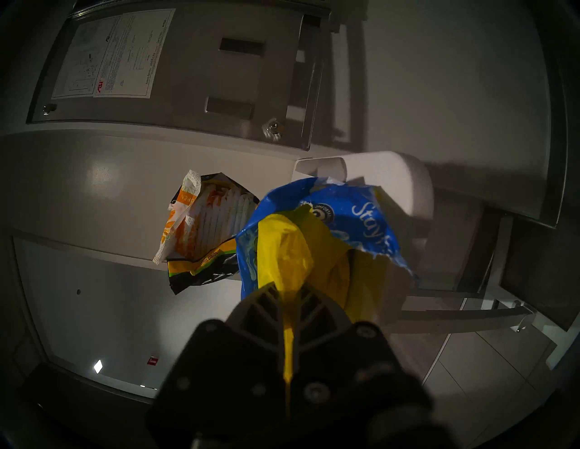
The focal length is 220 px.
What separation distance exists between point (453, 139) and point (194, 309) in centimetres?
278.0

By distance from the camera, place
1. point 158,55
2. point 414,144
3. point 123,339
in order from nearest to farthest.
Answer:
point 158,55, point 414,144, point 123,339

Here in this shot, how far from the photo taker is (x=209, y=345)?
0.229ft

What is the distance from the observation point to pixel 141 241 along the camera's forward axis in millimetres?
781

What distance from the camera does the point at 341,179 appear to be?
0.798 ft

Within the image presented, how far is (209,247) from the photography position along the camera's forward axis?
0.289 m

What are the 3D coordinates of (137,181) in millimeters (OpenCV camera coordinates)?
(-542, -157, 731)

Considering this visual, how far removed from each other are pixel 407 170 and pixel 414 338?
62.97 inches

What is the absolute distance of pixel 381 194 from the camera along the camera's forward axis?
6.00 inches

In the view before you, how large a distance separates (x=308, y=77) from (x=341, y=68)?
0.105 m

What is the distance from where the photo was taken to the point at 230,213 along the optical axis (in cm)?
29.6

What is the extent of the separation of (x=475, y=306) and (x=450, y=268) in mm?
345

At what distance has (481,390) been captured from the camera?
0.798 metres

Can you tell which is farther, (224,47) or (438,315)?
(438,315)

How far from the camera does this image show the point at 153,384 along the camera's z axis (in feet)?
9.319

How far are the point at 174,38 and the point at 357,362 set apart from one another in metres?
0.559

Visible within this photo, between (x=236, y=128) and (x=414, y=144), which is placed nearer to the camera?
(x=236, y=128)

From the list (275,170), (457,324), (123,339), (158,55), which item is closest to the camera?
(158,55)

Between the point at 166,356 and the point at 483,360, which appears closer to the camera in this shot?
the point at 483,360

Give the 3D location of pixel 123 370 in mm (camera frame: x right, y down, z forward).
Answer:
(-2415, 2112, 2642)

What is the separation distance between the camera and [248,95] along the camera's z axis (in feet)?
1.280

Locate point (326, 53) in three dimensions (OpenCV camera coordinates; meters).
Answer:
(0.080, -0.372, 0.432)

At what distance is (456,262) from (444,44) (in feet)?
2.768
